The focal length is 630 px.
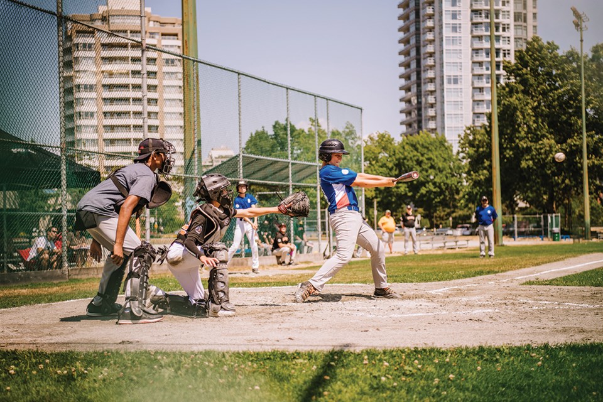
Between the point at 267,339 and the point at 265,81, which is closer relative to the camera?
the point at 267,339

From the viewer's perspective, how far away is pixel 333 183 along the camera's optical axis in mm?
8406

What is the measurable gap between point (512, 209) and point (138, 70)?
49857mm

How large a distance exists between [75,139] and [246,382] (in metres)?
9.86

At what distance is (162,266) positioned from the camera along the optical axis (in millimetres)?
15492

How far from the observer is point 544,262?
16859 mm

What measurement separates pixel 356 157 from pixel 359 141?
2.16ft

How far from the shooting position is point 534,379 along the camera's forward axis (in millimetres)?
4070

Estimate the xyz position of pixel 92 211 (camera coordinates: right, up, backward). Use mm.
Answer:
(-2212, -116, -6695)

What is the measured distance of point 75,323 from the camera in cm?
682

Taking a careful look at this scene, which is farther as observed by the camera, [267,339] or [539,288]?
[539,288]

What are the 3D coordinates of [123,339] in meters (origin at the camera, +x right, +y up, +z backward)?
(-1.59, -1.24, -5.66)

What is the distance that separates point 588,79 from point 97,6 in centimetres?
1217

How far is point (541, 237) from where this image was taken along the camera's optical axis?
47656mm

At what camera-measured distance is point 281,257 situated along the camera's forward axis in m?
19.7

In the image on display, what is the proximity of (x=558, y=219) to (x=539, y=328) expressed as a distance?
149 ft

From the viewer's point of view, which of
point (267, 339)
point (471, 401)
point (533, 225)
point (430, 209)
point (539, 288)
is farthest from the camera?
point (430, 209)

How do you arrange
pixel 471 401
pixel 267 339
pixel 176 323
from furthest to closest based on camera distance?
pixel 176 323
pixel 267 339
pixel 471 401

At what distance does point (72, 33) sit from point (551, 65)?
902 cm

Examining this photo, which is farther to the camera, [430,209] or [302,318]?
[430,209]

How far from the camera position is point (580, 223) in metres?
48.4

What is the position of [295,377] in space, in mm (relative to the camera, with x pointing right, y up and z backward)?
(-39, -1145, -4094)

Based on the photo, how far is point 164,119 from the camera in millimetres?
15086
